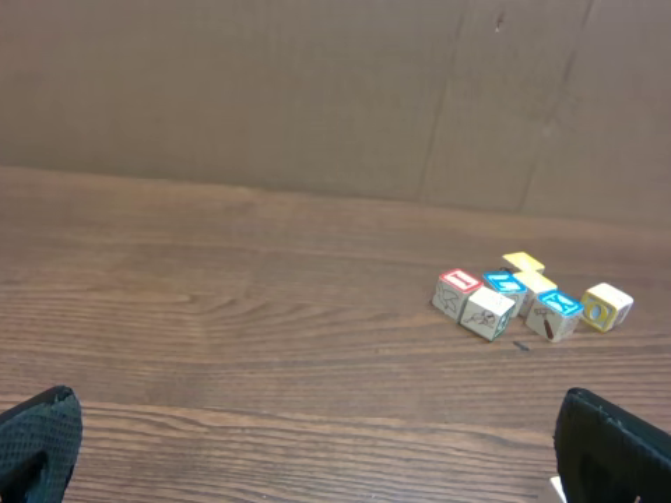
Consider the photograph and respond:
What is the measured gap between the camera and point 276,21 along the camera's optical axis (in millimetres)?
522

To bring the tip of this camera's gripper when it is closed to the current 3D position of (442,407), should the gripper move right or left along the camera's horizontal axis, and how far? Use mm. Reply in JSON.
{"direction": "right", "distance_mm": 80}

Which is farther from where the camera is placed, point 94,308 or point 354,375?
point 94,308

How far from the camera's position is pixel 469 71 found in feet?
1.826

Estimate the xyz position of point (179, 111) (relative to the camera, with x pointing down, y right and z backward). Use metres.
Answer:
(-0.180, -0.200, -0.571)

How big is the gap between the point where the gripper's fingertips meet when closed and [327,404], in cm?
22.5

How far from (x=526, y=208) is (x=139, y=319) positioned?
0.531 metres

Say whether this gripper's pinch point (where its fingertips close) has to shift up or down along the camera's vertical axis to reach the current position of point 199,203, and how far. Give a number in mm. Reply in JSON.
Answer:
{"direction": "up", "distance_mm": 94}

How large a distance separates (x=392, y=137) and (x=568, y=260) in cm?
25.8

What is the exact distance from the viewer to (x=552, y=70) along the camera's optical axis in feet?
1.839

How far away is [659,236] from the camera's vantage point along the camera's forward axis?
63.3 cm

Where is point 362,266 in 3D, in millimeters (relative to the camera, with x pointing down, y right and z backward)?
(15, 27, -470)

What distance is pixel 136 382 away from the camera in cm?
30.3

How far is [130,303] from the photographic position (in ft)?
1.223

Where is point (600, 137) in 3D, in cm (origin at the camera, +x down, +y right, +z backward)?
(-14.9, 34.4, -60.6)

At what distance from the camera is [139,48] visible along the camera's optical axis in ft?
1.746

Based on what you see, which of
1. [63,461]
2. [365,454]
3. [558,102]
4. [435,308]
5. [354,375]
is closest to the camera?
[63,461]

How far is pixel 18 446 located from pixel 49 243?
438 mm

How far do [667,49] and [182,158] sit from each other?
613mm

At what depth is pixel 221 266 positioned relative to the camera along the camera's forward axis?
0.438 metres

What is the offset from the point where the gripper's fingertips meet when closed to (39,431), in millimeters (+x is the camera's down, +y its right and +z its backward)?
(-4, -44, 21)

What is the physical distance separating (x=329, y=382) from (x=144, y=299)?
17.6cm

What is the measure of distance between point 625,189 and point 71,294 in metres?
0.693

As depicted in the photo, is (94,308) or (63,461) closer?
(63,461)

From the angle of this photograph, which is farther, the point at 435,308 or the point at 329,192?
the point at 329,192

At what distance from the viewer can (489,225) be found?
0.600 m

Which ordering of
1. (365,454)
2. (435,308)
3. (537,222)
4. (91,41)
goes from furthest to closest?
(537,222)
(91,41)
(435,308)
(365,454)
